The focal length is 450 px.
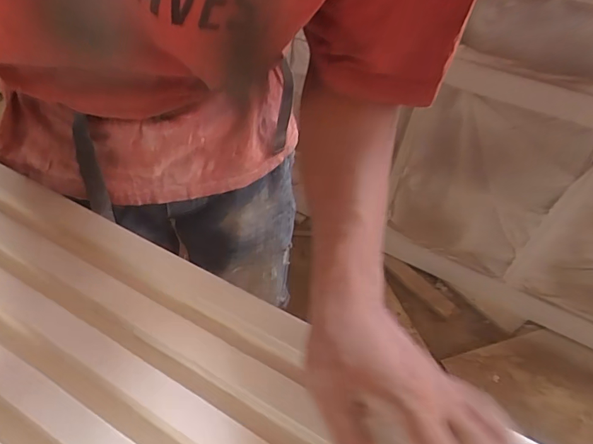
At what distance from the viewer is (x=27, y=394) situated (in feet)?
0.94

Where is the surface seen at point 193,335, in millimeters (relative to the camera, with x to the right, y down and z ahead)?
(-83, 91, 350)

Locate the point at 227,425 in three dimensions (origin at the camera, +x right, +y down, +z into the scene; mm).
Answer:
(-48, 137, 298)

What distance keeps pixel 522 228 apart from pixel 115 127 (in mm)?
1104

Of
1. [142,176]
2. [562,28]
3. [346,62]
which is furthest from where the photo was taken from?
[562,28]

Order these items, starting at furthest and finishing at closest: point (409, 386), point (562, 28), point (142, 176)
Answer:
point (562, 28) → point (142, 176) → point (409, 386)

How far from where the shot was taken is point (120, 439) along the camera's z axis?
0.28m

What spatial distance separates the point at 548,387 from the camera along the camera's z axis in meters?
1.20

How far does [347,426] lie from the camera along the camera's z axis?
0.27 meters

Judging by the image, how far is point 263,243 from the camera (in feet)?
2.21

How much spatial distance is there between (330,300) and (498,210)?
1.07 meters

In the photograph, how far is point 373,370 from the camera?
0.879 feet

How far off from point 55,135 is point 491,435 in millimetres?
475

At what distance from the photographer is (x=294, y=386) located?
313 millimetres

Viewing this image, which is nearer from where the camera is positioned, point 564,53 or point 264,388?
point 264,388

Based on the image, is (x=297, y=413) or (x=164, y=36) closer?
(x=164, y=36)

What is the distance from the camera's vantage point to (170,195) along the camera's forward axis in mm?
532

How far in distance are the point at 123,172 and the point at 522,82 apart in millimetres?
1010

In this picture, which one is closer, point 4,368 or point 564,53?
point 4,368

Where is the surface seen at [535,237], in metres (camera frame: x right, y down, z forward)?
(0.593, 0.038, 1.236)

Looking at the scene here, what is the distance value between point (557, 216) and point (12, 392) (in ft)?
4.01

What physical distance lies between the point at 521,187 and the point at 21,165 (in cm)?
113.1

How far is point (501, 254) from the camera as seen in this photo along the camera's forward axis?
51.18 inches
